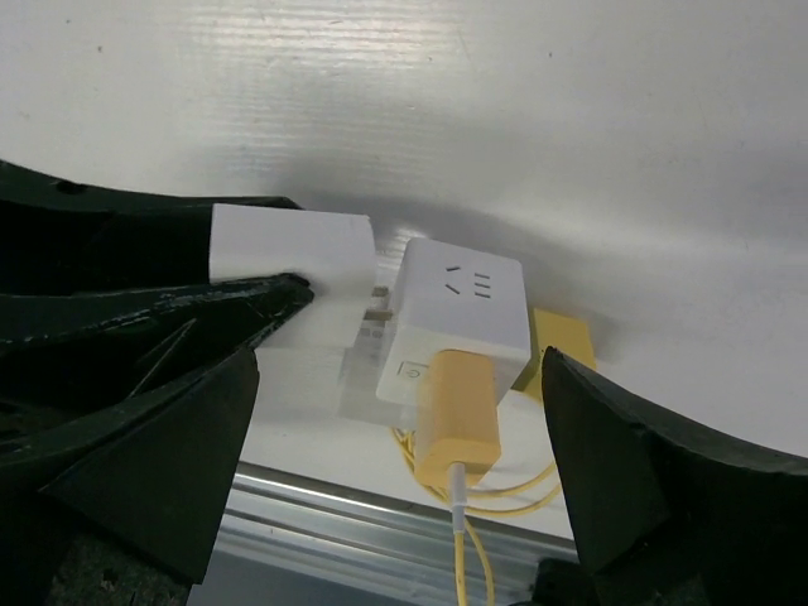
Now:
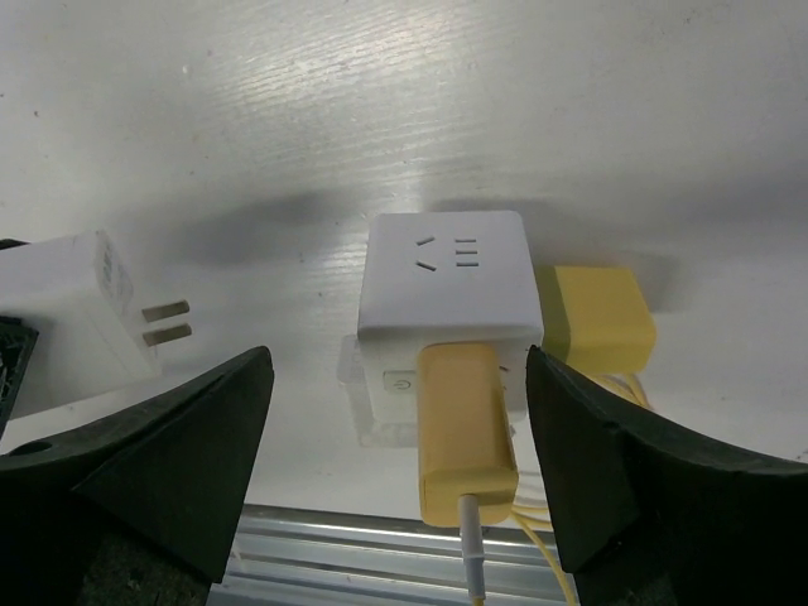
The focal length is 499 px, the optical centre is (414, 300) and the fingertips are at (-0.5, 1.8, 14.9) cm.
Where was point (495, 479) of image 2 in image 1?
[483, 453]
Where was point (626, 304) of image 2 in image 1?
[581, 349]
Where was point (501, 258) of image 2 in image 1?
[506, 296]
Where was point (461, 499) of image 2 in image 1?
[453, 464]
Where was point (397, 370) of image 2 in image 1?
[413, 362]
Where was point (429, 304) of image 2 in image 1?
[453, 319]
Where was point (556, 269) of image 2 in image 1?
[534, 310]
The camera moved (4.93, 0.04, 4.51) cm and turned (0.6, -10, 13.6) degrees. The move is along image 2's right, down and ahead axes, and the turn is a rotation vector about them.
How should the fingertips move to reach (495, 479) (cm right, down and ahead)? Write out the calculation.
In image 1: (483, 453)
Lens distortion: small
With the camera's turn undone = (483, 453) rotated by (-0.6, 10, -13.6) degrees = (612, 434)
Disparity in x = 612 - 495 = 117 px
Pixels from centre = 612 - 414 = 198 px
Depth = (focal length × move right - pixels from centre × move ahead) / disparity = (499 × 4.93 - 198 × 4.51) / 117 = (2460.07 - 892.98) / 117 = 1567.09 / 117 = 13.4 cm
Right of the camera = (x - centre x) × depth / focal length = (495 - 414) × 13.4 / 499 = 2.2 cm
Down from the camera = (y - centre y) × depth / focal length = (479 - 300) × 13.4 / 499 = 4.8 cm
Offset = (right, down, depth) - fingertips = (2.2, 4.8, 13.4) - (-0.5, 1.8, 14.9) = (2.7, 3.0, -1.5) cm
Would the fingertips close on that exact spot? maybe
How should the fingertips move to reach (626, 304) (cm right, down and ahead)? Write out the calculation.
In image 1: (581, 349)
Lens distortion: small
With the camera's turn undone = (581, 349) rotated by (-0.6, 10, -13.6) degrees = (693, 304)
Disparity in x = 693 - 626 = 67 px
Pixels from centre = 693 - 414 = 279 px
Depth = (focal length × move right - pixels from centre × move ahead) / disparity = (499 × 4.93 - 279 × 4.51) / 67 = (2460.07 - 1258.29) / 67 = 1201.78 / 67 = 17.9 cm
Right of the camera = (x - centre x) × depth / focal length = (626 - 414) × 17.9 / 499 = 7.6 cm
Down from the camera = (y - centre y) × depth / focal length = (304 - 300) × 17.9 / 499 = 0.1 cm
Offset = (right, down, depth) - fingertips = (7.6, 0.1, 17.9) - (-0.5, 1.8, 14.9) = (8.1, -1.7, 3.0) cm
Would the fingertips close on that exact spot? no
